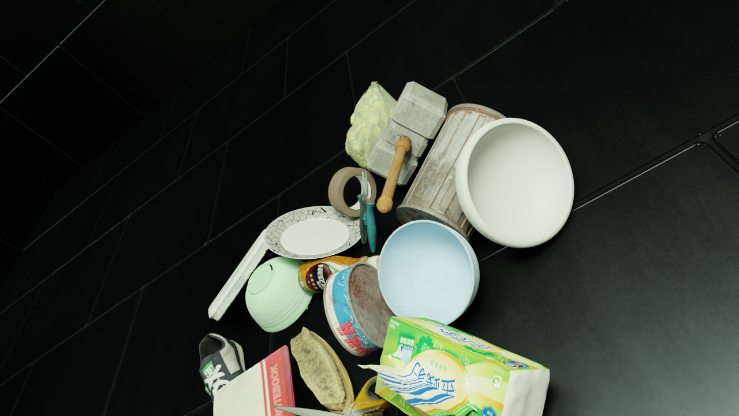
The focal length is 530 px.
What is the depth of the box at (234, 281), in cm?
108.8
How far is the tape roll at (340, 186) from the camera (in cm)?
101.7
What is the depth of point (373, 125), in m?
1.05
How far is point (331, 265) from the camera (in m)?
0.89
